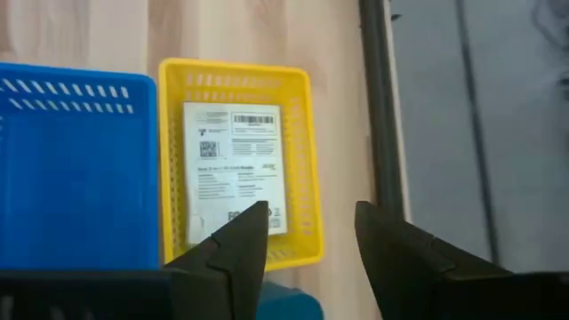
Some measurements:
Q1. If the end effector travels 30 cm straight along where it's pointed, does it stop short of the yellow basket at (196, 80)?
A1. nope

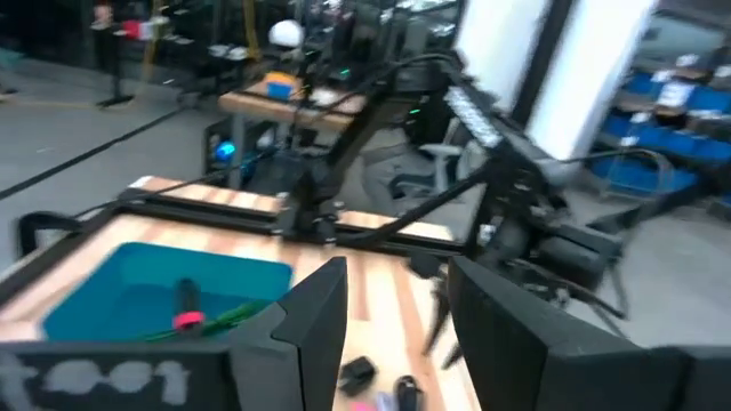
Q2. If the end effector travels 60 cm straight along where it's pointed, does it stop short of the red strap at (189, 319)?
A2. nope

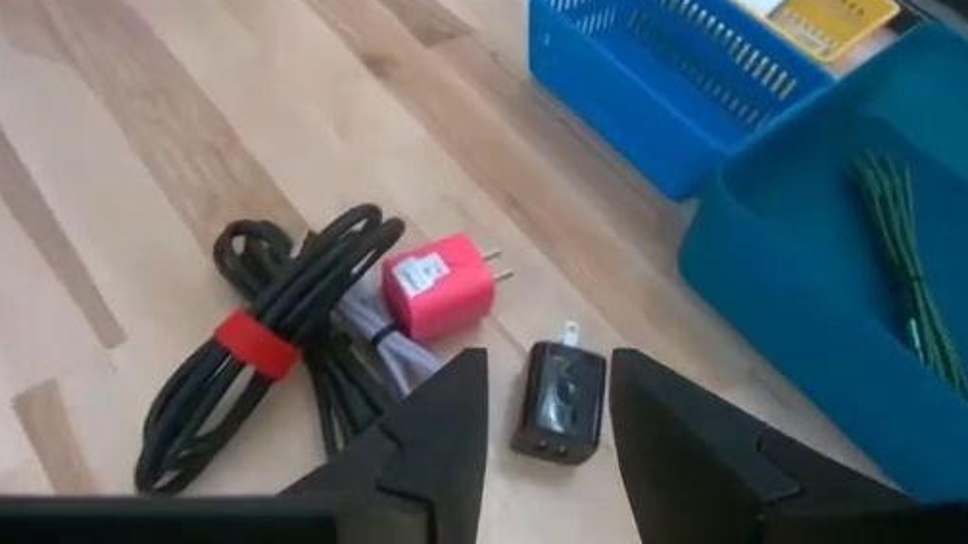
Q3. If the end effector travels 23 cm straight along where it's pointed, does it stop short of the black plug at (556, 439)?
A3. nope

